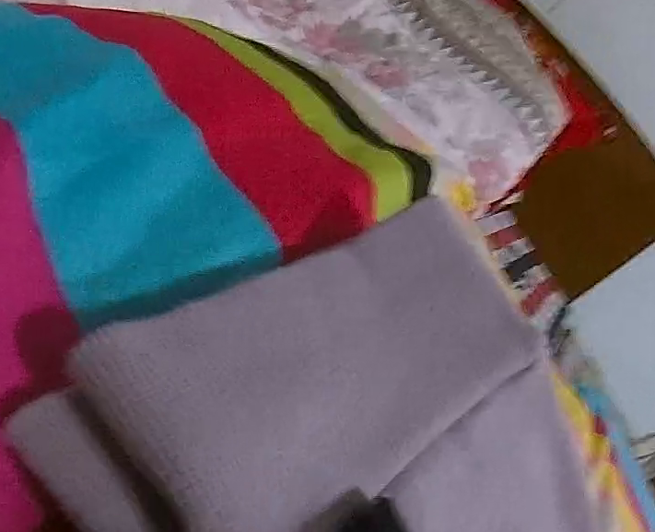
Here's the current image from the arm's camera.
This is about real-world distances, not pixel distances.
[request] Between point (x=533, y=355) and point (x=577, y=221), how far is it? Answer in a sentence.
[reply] The actual distance between point (x=577, y=221) and point (x=533, y=355) is close to 139.2 centimetres.
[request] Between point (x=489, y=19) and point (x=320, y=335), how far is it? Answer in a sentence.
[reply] The actual distance between point (x=320, y=335) and point (x=489, y=19) is close to 124.6 centimetres.
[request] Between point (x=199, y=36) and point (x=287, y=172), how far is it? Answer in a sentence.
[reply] The actual distance between point (x=287, y=172) and point (x=199, y=36) is close to 10.2 centimetres.
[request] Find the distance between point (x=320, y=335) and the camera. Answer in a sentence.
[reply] From the viewpoint of this photo, point (x=320, y=335) is 13.6 centimetres away.
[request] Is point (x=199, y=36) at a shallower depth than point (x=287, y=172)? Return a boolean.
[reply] false
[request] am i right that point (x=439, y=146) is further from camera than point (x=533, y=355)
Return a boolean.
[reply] true
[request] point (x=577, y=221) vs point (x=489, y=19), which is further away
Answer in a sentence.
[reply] As for point (x=577, y=221) and point (x=489, y=19), the farther away is point (x=577, y=221).
